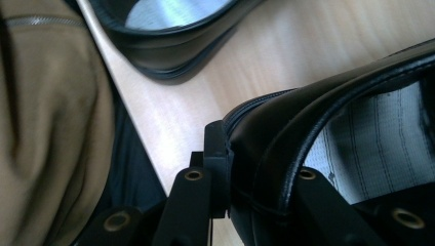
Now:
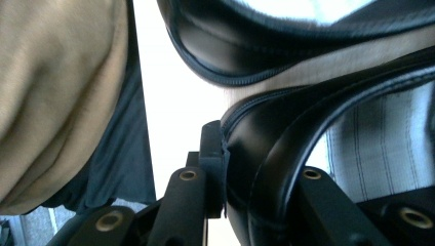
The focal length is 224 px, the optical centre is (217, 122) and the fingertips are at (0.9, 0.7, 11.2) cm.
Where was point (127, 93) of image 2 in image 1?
[120, 119]
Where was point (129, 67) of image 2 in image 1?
[115, 99]
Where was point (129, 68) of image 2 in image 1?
[116, 100]
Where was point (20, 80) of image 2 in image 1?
[44, 126]
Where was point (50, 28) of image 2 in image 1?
[54, 86]
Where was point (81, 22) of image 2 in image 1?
[72, 77]
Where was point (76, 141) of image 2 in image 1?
[93, 169]
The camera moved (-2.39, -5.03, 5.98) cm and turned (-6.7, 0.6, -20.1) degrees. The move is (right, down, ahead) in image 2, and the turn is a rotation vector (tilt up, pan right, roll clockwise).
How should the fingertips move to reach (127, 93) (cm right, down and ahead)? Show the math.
Match in image 1: (120, 119)
Lens distortion: small
With the camera's turn undone = (120, 119) rotated by (6.7, -0.6, 20.1) degrees = (127, 59)
Disparity in y = 59 - 93 = -34 px
Pixels from centre = 59 - 122 = -63 px
Depth = (focal length · move down - pixels from centre · move ahead) / disparity = (224 · (-5.03) - (-63) · 5.98) / (-34) = (-1126.72 - (-376.74)) / (-34) = -749.98 / (-34) = 22.1 cm
Right of the camera = (x - centre x) · depth / focal length = (127 - 217) · 22.1 / 224 = -8.9 cm
Down from the camera = (y - centre y) · depth / focal length = (93 - 122) · 22.1 / 224 = -2.9 cm
From the fingertips = (right, down, depth) - fingertips = (-8.9, -2.9, 22.1) - (0.9, 0.7, 11.2) = (-9.8, -3.6, 10.9) cm
Between the fingers? no
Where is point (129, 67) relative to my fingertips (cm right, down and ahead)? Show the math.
Match in image 1: (115, 99)
Lens distortion: small
With the camera's turn undone = (115, 99) rotated by (6.7, -0.6, 20.1) degrees = (129, 37)
Disparity in y = 37 - 67 = -30 px
Pixels from centre = 37 - 122 = -85 px
Depth = (focal length · move down - pixels from centre · move ahead) / disparity = (224 · (-5.03) - (-85) · 5.98) / (-30) = (-1126.72 - (-508.3)) / (-30) = -618.42 / (-30) = 20.6 cm
Right of the camera = (x - centre x) · depth / focal length = (129 - 217) · 20.6 / 224 = -8.1 cm
Down from the camera = (y - centre y) · depth / focal length = (67 - 122) · 20.6 / 224 = -5.1 cm
From the fingertips = (right, down, depth) - fingertips = (-8.1, -5.1, 20.6) - (0.9, 0.7, 11.2) = (-9.0, -5.8, 9.4) cm
Between the fingers? no
